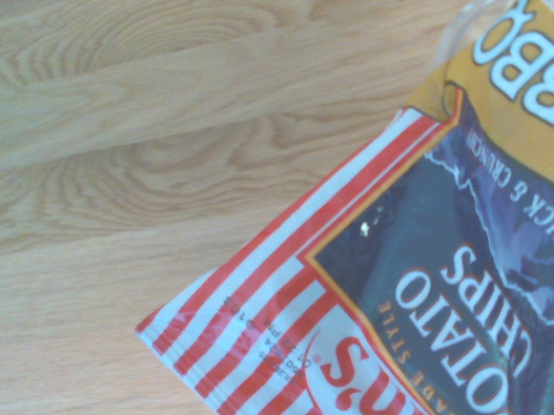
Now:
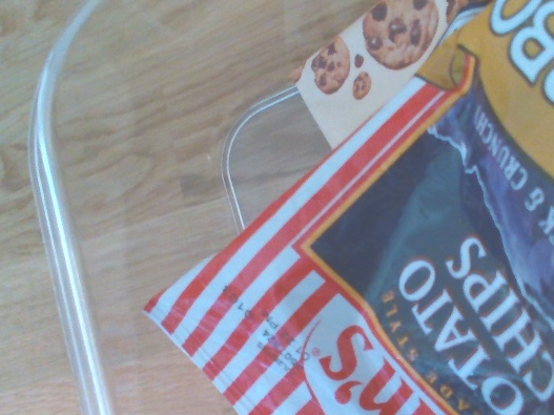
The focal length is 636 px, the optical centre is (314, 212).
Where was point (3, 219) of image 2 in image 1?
[273, 168]
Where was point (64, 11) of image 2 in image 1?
[337, 15]
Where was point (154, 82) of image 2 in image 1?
[415, 78]
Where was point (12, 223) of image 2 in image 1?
[281, 172]
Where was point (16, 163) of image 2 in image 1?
[287, 127]
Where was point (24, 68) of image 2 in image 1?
[298, 55]
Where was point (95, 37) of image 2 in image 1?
[365, 38]
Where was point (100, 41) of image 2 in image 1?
[369, 42]
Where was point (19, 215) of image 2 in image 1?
[289, 167]
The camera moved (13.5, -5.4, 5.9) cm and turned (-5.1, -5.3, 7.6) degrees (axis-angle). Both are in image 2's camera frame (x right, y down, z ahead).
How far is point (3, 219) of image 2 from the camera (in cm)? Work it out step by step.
Same point in image 1: (273, 168)
Lens distortion: small
Without the rotation = (273, 168) rotated by (5.1, 5.3, -7.6) degrees = (322, 113)
Shift in x = 322 - 3 = 319 px
Pixels from centre = 322 - 314 = 8 px
Depth = (focal length * move right - pixels from centre * move ahead) / shift = (636 * 13.5 - 8 * 5.9) / 319 = (8586 - 47.2) / 319 = 8538.8 / 319 = 26.8 cm
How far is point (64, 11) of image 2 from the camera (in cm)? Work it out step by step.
Same point in image 1: (337, 15)
Lens distortion: small
Without the rotation = (337, 15) rotated by (5.1, 5.3, -7.6) degrees = (367, -56)
Shift in x = 367 - 64 = 303 px
Pixels from centre = 367 - 314 = 53 px
Depth = (focal length * move right - pixels from centre * move ahead) / shift = (636 * 13.5 - 53 * 5.9) / 303 = (8586 - 312.7) / 303 = 8273.3 / 303 = 27.3 cm
